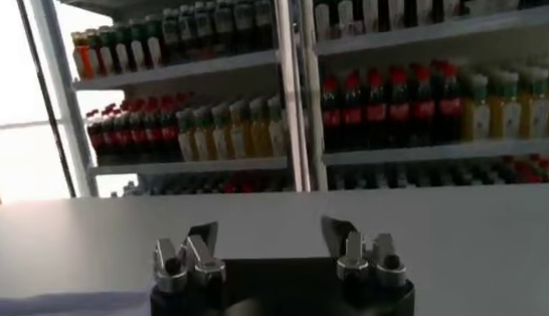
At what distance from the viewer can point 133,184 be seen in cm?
158.1

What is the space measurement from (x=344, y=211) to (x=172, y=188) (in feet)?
3.53

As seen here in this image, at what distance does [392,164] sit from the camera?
1267 millimetres

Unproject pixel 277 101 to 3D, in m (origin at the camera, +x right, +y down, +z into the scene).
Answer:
(0.008, -0.196, 1.158)

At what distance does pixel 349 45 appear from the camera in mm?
1031

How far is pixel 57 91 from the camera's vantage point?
2116 millimetres

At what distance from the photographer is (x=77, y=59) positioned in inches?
51.91

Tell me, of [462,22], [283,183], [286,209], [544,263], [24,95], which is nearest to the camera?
[544,263]

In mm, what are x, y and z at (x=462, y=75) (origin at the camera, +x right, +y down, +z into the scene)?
(593, -259, 1070)

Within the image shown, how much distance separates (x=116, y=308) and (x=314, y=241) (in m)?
0.26

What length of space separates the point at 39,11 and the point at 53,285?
2220mm

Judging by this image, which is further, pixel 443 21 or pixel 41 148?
pixel 41 148

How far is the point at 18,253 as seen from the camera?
540 mm

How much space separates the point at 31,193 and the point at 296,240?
107.41 inches

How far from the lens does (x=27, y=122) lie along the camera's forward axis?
2286 millimetres

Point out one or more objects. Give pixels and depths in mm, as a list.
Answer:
- shirt (28, 315): 378 mm

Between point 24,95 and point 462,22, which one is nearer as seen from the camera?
point 462,22

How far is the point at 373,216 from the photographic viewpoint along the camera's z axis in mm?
506
